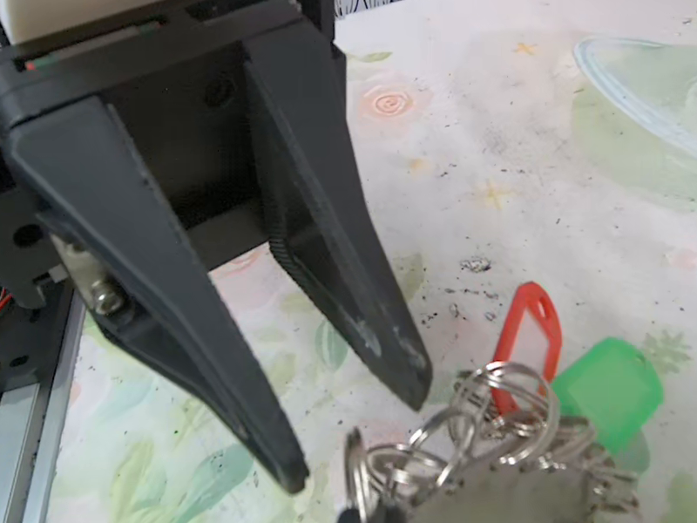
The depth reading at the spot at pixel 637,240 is 34 centimeters.
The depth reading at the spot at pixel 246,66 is 13 centimeters.
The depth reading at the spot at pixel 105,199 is 11 centimeters.
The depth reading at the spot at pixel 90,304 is 15 centimeters.
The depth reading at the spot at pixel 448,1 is 58 centimeters.
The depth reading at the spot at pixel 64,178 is 11 centimeters.
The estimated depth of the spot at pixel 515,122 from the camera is 43 centimeters.
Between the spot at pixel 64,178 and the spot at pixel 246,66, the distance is 5 centimeters.
